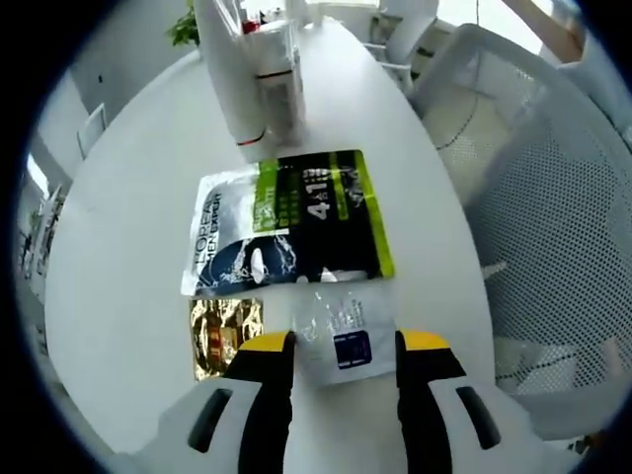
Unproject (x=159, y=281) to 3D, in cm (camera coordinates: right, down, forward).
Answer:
(-15.4, 3.4, 13.1)

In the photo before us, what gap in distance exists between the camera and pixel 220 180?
169mm

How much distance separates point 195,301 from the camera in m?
0.13

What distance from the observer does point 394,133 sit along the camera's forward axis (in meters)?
0.20

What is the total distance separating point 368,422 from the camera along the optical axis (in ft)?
0.32

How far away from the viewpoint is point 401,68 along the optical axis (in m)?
0.68

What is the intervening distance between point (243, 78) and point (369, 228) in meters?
0.14

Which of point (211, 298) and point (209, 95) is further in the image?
point (209, 95)

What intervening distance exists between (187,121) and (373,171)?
0.30 metres

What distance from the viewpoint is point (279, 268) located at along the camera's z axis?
0.14 m

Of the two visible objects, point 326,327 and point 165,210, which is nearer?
point 326,327

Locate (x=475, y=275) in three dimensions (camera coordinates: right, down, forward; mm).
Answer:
(108, 25, 137)

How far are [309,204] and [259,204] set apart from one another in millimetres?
40

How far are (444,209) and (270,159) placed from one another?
0.525 feet

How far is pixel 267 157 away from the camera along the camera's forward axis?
0.17 m

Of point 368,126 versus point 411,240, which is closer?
point 411,240

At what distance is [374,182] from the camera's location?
0.549ft

